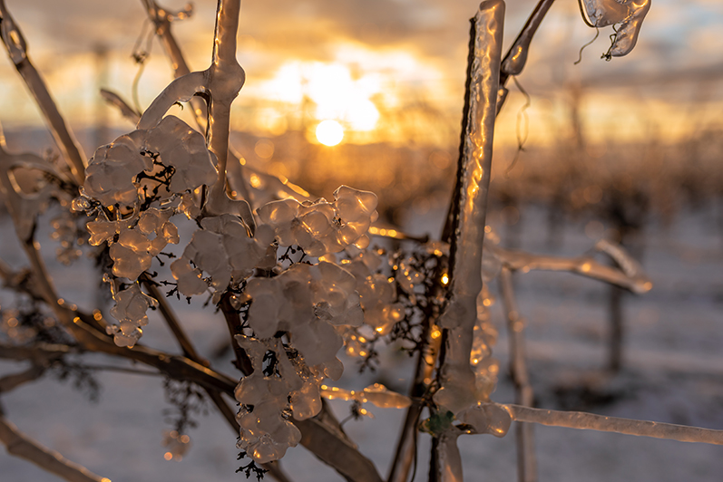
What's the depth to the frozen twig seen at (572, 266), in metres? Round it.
0.37 m or so.
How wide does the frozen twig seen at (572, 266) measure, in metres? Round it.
It measures about 0.01 m.
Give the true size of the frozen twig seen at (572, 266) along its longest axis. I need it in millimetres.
It's about 100 mm long.
